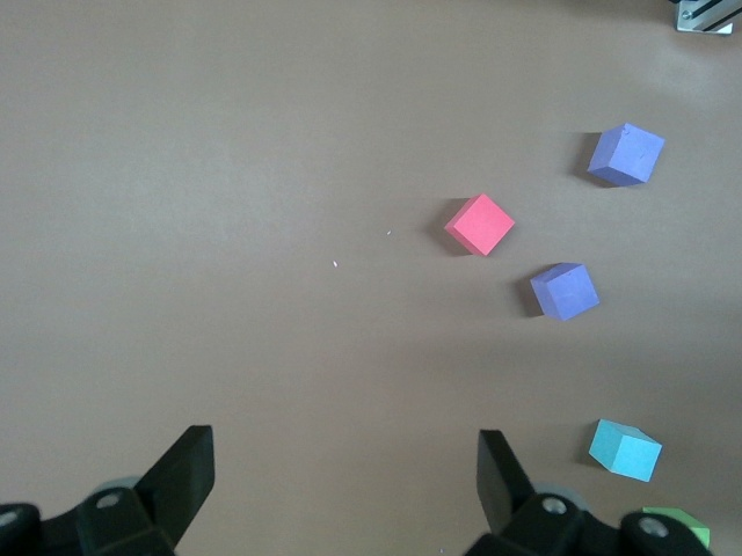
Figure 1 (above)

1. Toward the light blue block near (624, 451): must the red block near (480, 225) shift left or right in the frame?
right
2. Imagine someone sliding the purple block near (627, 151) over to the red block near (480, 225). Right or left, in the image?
left
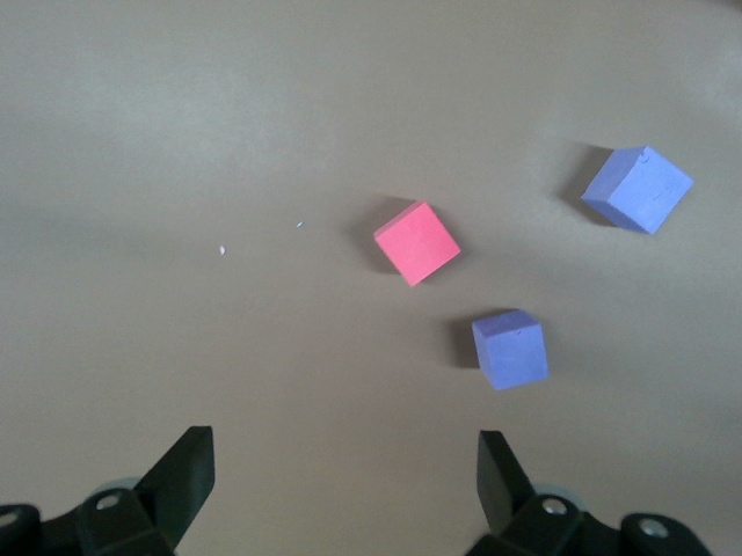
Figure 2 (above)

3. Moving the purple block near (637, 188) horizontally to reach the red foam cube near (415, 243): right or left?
left
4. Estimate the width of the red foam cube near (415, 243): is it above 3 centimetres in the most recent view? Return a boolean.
true
